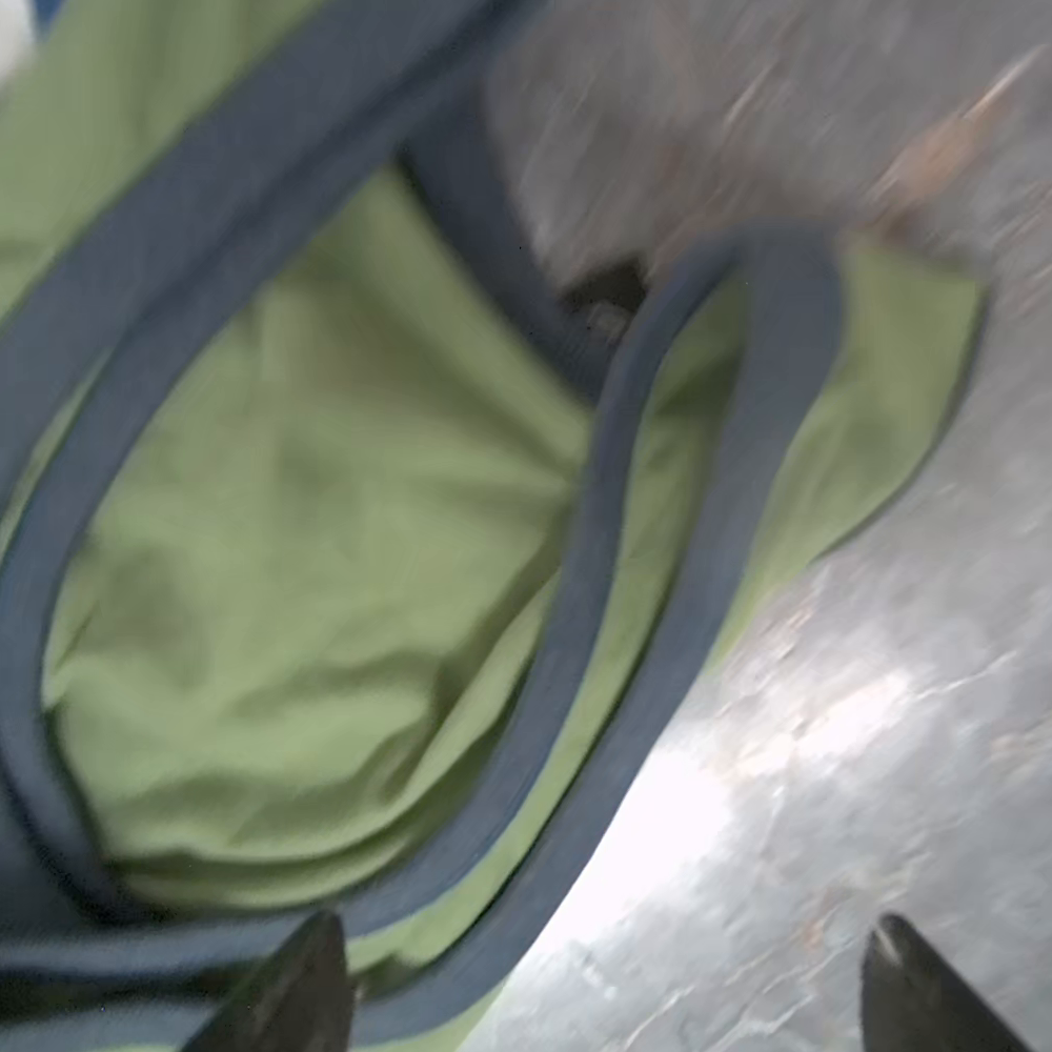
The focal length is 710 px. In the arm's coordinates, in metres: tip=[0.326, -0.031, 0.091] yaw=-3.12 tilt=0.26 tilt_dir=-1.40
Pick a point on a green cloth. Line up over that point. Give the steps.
Green cloth: at (307, 586)
Spot straight below the gripper: (618, 702)
Gap right in the picture ≈ -0.072 m
Gap up in the picture ≈ 0.026 m
Picture right, in the arm's axes = (cos(yaw), sin(yaw)) = (cos(-3.12), sin(-3.12)) = (-1.000, -0.022)
Picture up, in the arm's axes = (-sin(yaw), cos(yaw)) = (0.022, -1.000)
Move = gap right × picture right + gap up × picture up = -0.072 × (-1.000, -0.022) + 0.026 × (0.022, -1.000) = (0.073, -0.024) m
Target = tip + move = (0.326, -0.031) + (0.073, -0.024) = (0.399, -0.055) m
Length of the move = √(0.073² + (-0.024)²) = 0.077 m
Lined up to begin with (within 0.02 m)? 0.077 ≥ 0.02, so no
